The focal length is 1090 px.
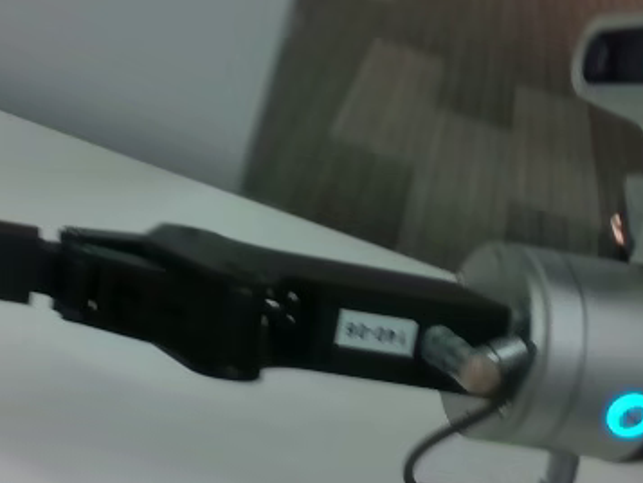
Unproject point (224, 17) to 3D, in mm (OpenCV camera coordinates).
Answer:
(-57, -132, 644)

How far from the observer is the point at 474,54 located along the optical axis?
10.779 ft

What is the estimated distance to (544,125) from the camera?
2.930 m

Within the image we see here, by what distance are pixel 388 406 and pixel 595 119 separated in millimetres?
2676

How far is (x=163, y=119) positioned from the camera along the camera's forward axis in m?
0.679

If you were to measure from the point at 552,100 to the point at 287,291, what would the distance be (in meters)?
2.909

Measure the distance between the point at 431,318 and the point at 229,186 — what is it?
1.276 ft

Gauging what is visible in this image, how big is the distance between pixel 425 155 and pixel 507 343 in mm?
2241

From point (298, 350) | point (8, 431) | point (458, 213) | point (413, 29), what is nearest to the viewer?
point (298, 350)

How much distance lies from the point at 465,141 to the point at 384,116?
20.2 cm

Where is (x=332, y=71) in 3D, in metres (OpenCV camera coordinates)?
(0.027, -0.440, 2.846)

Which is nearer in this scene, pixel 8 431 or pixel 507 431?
pixel 507 431

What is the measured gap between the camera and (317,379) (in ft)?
1.702

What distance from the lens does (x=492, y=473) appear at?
499 millimetres

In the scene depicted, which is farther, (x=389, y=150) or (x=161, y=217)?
(x=389, y=150)

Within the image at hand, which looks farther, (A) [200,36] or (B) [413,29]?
(B) [413,29]

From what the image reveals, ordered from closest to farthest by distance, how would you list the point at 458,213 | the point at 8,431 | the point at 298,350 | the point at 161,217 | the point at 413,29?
1. the point at 298,350
2. the point at 8,431
3. the point at 161,217
4. the point at 458,213
5. the point at 413,29

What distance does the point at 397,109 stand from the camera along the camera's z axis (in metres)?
2.745

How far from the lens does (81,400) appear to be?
1.490 feet

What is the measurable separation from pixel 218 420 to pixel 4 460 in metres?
0.097

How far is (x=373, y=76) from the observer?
289.1 centimetres

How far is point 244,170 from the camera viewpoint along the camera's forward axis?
68.6cm

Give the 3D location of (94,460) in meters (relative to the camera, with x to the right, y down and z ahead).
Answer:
(-0.089, 0.086, 0.426)
